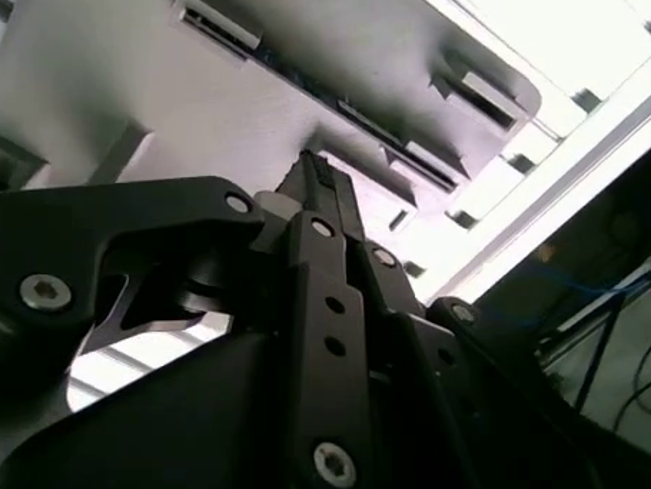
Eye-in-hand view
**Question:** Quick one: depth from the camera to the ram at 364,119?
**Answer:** About 24.9 centimeters.

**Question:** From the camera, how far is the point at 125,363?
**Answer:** About 35.2 centimeters.

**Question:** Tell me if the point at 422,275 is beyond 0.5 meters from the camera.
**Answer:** No.

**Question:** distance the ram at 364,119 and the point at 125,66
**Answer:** About 10.8 centimeters.

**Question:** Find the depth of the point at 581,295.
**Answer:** About 126.1 centimeters.

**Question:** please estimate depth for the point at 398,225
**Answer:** About 27.8 centimeters.

